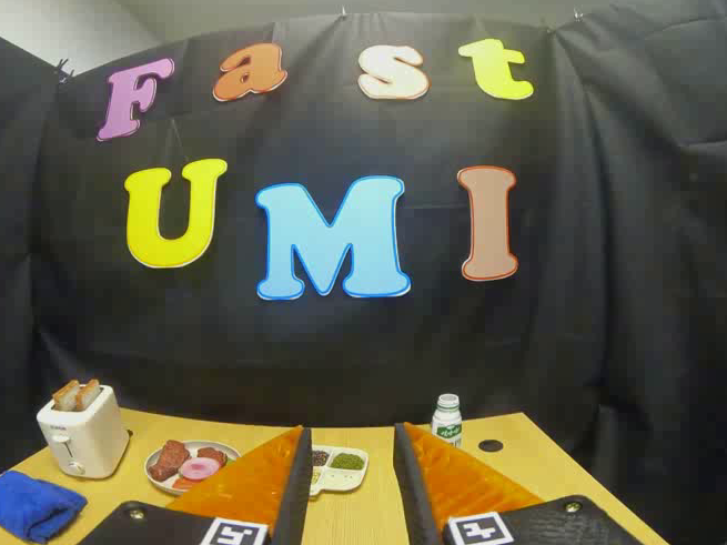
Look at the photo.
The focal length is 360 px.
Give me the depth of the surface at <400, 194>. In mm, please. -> 774 millimeters from the camera.
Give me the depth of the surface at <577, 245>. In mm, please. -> 757 millimeters from the camera.
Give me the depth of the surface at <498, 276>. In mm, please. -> 780 millimeters from the camera.
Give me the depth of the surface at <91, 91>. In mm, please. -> 774 millimeters from the camera.
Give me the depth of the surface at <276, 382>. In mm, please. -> 793 millimeters from the camera.
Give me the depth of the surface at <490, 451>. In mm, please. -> 598 millimeters from the camera.
